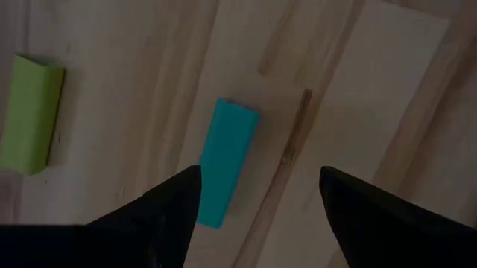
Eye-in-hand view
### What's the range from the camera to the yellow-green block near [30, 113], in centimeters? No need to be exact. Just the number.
15

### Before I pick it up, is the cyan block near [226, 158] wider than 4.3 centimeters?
No

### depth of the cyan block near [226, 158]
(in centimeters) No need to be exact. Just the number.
13

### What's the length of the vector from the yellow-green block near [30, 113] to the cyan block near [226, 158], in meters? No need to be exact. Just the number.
0.12

